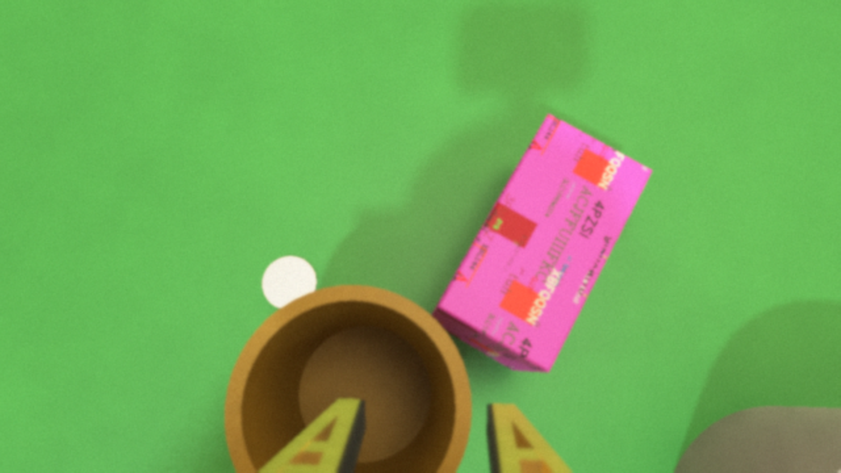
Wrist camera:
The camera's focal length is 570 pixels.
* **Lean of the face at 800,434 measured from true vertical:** 2°
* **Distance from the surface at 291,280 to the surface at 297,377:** 43 millimetres
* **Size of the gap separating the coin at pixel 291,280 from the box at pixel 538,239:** 52 millimetres
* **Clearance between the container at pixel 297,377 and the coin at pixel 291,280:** 14 millimetres
